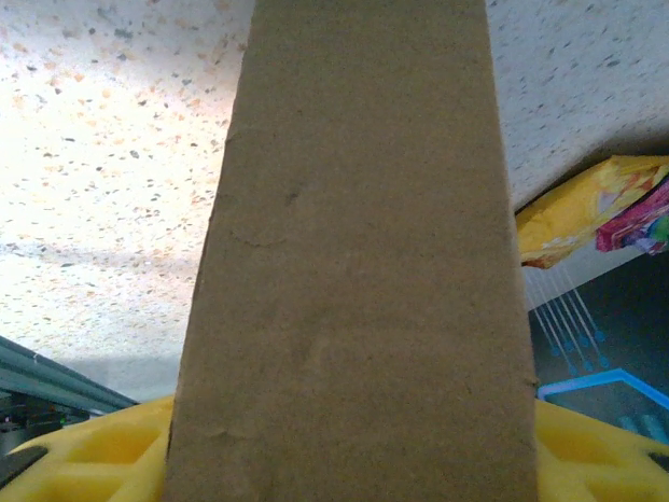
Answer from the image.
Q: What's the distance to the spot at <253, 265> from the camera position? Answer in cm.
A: 6.8cm
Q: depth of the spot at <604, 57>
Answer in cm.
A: 16.4cm
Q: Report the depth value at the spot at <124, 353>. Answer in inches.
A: 13.9in
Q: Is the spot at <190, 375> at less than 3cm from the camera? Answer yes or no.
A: No
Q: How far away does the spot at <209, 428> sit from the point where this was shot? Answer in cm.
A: 6.1cm
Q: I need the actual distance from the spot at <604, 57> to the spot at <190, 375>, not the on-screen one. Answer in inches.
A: 7.5in
